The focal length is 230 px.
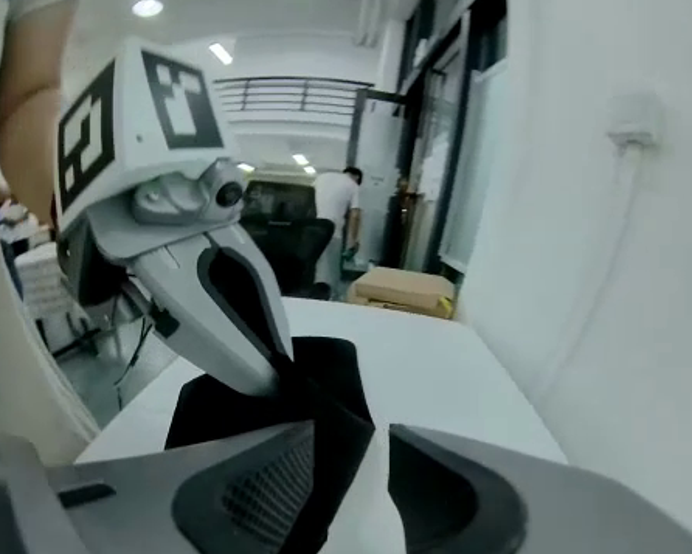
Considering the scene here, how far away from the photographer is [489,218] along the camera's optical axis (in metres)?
0.574

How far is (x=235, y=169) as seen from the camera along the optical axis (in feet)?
0.413

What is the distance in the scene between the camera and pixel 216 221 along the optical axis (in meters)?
0.137

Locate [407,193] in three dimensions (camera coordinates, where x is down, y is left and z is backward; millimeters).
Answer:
(-893, -634, -2408)

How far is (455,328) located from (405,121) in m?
3.310

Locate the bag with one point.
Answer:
[312,418]

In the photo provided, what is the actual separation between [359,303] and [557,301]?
528mm

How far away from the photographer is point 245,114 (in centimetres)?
315.4

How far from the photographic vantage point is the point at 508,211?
1.666ft

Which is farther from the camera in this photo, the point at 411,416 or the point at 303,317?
the point at 303,317

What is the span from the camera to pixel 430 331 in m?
0.542

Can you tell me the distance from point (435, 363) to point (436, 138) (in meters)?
2.138

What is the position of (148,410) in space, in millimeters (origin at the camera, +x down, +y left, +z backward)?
(168, 270, -230)

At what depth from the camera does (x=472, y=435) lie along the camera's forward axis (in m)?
0.251

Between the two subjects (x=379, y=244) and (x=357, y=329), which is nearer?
(x=357, y=329)

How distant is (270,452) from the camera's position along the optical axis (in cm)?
6.9

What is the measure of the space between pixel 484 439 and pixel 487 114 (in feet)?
5.384
